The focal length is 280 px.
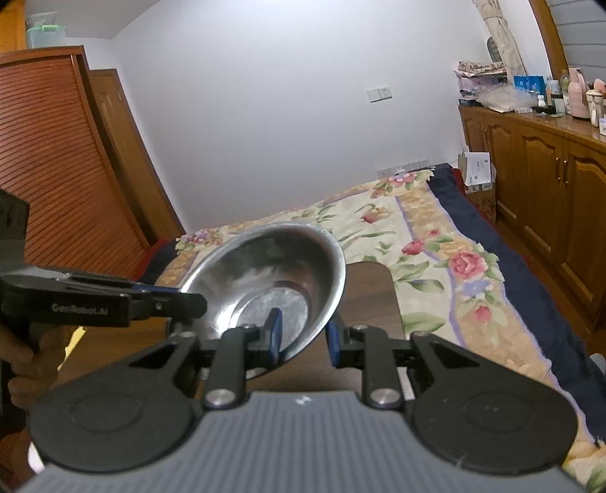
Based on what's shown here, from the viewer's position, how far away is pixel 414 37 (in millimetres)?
1471

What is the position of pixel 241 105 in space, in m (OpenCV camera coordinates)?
(-0.473, -1.082, 1.879)

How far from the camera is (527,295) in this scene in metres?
0.52

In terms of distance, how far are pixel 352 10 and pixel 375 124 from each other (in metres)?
0.92

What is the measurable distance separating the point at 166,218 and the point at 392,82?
2.13 metres

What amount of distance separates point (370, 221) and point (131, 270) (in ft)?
3.81

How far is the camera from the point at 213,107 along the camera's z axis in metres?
1.90

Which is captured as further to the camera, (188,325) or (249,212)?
(249,212)

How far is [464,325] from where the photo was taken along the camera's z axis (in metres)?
0.53

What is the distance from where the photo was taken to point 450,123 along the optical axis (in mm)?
1769

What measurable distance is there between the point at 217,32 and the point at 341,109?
3.772 feet

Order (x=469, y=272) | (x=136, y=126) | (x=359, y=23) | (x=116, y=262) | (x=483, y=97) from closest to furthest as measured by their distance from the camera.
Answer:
(x=469, y=272), (x=116, y=262), (x=483, y=97), (x=359, y=23), (x=136, y=126)

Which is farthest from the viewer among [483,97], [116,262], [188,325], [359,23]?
[359,23]

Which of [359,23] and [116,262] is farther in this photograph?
[359,23]

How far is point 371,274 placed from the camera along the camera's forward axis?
0.36 m

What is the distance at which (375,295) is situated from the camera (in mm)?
323

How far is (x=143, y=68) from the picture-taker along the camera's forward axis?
1.72m

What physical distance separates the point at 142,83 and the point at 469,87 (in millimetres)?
2560

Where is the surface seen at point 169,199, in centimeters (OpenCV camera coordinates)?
(-123.3, -45.9, 234.6)

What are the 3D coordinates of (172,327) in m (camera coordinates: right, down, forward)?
(-0.098, 0.059, 0.189)

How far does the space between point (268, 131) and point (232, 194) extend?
61.4 centimetres

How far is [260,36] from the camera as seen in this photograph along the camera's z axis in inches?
62.69
